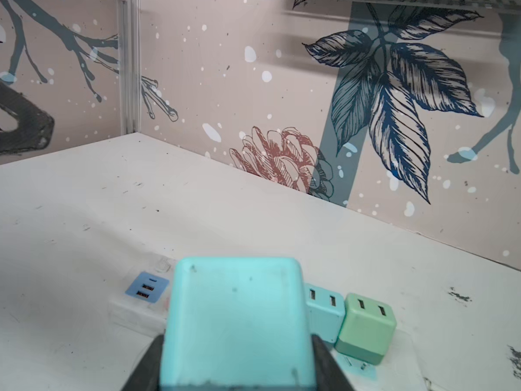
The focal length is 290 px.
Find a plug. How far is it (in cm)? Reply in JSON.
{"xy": [367, 328], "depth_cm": 25.1}
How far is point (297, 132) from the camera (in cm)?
65.7
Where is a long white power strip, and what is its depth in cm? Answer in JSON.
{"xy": [391, 387], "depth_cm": 24.7}
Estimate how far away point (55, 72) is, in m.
0.67
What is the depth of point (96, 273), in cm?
35.3
